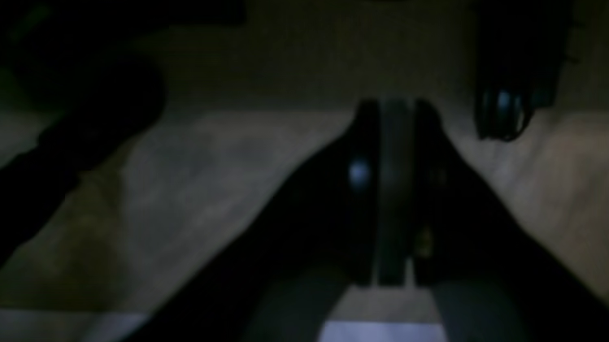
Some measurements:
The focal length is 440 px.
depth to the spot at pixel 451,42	24.2 inches
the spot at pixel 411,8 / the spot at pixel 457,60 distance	4.2 inches
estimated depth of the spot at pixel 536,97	24.1 inches
